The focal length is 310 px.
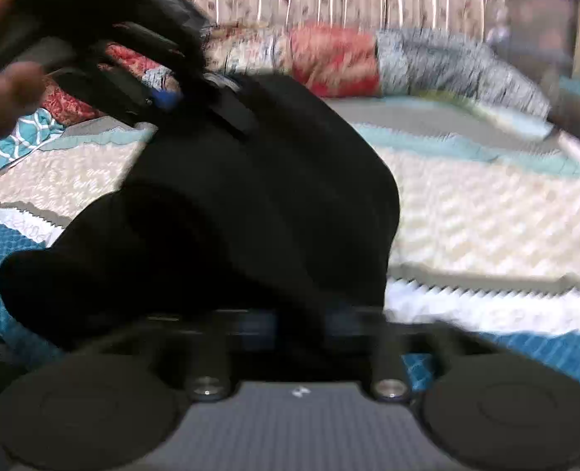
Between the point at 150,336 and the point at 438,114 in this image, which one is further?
the point at 438,114

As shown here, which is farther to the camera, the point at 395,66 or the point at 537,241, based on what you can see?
the point at 395,66

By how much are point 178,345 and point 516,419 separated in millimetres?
80

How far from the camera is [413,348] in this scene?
0.078 meters

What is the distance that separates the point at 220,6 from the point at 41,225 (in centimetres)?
126.9

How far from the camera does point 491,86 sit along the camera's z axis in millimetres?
612

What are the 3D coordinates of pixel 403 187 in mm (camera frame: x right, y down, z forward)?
(153, -65, 399)

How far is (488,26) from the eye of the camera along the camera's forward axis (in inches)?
34.61

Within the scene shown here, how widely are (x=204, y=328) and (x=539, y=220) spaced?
1.338 feet

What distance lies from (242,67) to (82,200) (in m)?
0.543

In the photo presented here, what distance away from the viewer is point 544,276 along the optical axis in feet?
0.770

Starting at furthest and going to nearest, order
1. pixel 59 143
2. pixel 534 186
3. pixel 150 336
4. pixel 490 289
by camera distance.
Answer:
pixel 59 143 → pixel 534 186 → pixel 490 289 → pixel 150 336

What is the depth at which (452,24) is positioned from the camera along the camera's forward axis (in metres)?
0.969

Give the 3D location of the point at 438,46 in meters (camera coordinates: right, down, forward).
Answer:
(0.420, -0.536, 0.693)

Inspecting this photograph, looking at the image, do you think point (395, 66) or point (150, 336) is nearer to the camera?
point (150, 336)

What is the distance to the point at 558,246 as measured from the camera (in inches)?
10.32

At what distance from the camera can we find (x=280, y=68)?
2.360 ft

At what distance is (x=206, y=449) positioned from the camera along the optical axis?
0.040m

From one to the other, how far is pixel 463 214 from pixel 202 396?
0.364m

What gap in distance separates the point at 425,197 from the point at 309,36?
0.640 m

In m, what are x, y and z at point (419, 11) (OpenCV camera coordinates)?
(0.540, -0.946, 0.979)

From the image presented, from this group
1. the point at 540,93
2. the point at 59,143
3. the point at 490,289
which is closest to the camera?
the point at 490,289

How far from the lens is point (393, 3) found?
993 millimetres
